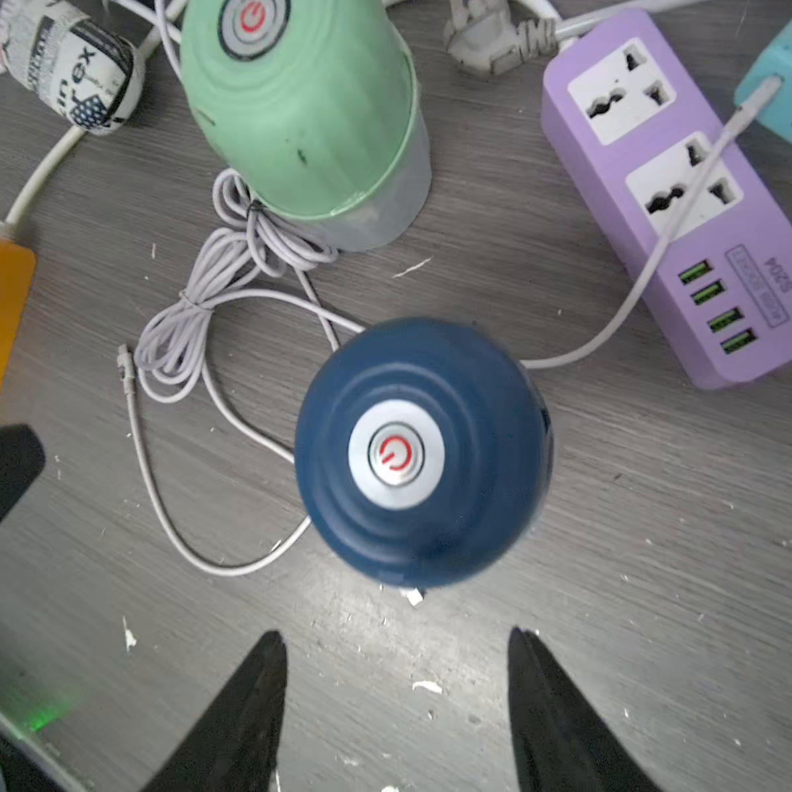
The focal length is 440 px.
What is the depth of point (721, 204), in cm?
18.0
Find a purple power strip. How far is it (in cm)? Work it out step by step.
Location: (747, 306)
Endpoints: (574, 46), (782, 364)
Apparent size = √((782 - 574)² + (364 - 46)²) = 380 px
Physical size ≈ 15.5 cm
Distance = focal length · physical size / apparent size = 440 · 15.5 / 380 = 17.9 cm
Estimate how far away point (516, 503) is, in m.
0.12
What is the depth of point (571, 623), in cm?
21.9
